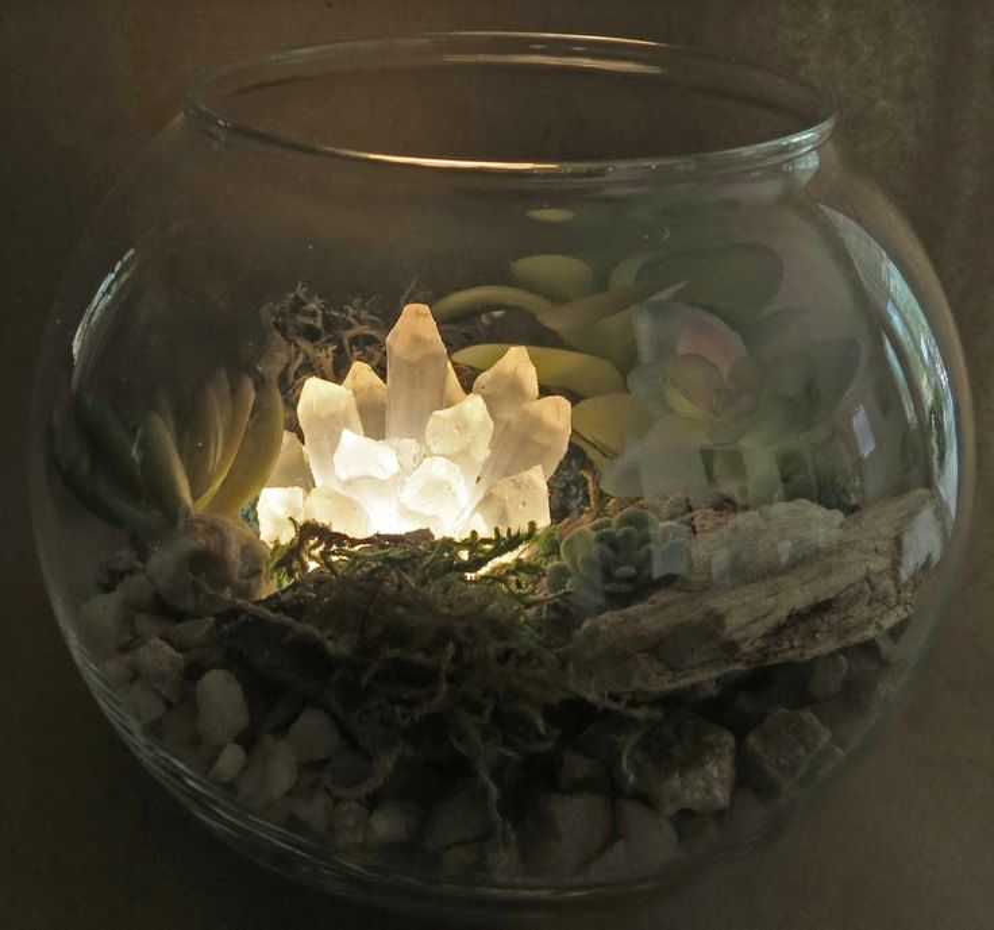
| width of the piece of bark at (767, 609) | 3.0 cm. |
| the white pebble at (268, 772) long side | 1.6 cm. |
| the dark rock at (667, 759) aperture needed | 2.1 cm. |
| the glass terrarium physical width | 19.8 cm. |
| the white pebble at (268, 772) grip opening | 1.0 cm. |
